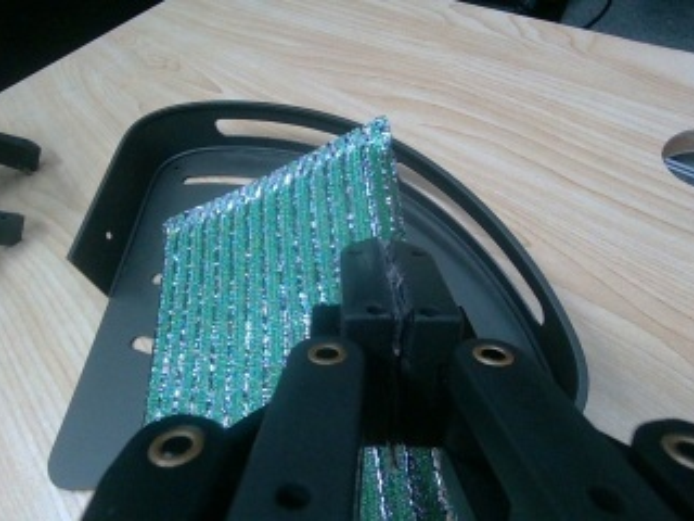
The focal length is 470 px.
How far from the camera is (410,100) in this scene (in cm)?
32.5

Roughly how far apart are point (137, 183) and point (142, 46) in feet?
0.81

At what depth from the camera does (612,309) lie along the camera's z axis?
0.673ft

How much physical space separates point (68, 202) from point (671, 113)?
1.281 ft

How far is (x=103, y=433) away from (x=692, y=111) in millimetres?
351

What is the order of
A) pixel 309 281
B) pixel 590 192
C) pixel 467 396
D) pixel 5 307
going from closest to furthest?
1. pixel 467 396
2. pixel 309 281
3. pixel 590 192
4. pixel 5 307

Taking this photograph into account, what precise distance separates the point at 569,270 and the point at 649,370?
0.176 ft

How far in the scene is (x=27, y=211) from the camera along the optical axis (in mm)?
334

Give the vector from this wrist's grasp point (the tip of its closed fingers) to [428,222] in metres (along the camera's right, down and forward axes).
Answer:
(0.037, -0.026, 0.137)

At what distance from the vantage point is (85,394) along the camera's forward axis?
0.743ft

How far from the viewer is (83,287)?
275 millimetres

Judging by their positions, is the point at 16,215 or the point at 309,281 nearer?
the point at 309,281

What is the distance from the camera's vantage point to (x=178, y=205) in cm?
30.0

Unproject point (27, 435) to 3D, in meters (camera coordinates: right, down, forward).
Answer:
(-0.153, 0.084, 0.221)

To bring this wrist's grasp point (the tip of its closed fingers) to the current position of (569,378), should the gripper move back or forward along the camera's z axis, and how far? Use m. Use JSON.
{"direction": "forward", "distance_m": 0.048}

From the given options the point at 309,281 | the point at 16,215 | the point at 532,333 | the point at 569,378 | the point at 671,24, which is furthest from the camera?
the point at 671,24

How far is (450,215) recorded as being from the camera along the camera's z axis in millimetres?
239

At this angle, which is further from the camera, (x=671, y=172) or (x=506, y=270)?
(x=671, y=172)

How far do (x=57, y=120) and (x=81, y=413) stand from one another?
0.30 metres

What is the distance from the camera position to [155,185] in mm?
316

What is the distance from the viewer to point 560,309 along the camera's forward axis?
166mm

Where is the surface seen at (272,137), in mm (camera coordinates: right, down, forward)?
(-49, -80, 306)

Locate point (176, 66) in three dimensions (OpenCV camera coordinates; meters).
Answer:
(-0.156, -0.178, 0.426)

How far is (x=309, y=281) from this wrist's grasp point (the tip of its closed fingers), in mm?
28

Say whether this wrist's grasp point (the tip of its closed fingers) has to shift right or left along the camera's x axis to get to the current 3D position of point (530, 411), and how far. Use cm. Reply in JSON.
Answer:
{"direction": "right", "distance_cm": 1.7}

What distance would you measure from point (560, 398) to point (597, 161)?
23.5 cm

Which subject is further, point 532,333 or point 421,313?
point 532,333
